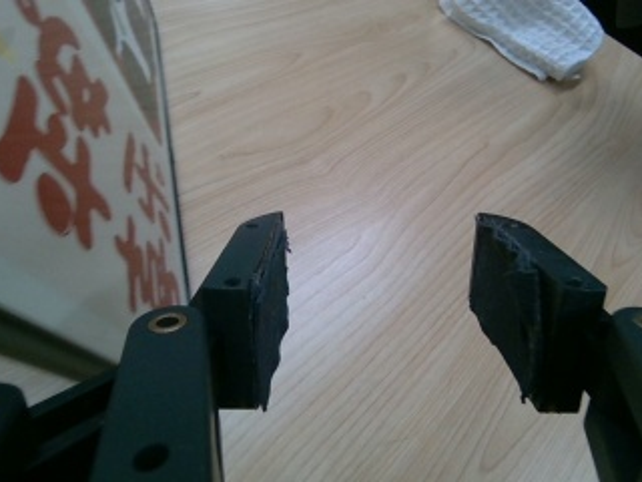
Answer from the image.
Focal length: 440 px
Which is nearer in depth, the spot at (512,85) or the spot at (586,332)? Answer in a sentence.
Of the spot at (512,85) and the spot at (586,332), the camera is closer to the spot at (586,332).

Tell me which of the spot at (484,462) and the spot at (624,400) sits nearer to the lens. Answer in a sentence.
In the comparison between the spot at (484,462) and the spot at (624,400), the closer to the camera is the spot at (624,400).

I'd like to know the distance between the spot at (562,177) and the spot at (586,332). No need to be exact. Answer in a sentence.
From the spot at (562,177) to the spot at (586,332) it is 31 centimetres.

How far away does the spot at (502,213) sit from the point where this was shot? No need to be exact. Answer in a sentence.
The camera is separated from the spot at (502,213) by 30 centimetres.

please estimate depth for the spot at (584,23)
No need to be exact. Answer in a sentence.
The camera's distance to the spot at (584,23) comes out to 41 centimetres.

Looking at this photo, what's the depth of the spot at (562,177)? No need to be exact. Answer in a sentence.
The camera sees the spot at (562,177) at a depth of 34 centimetres.

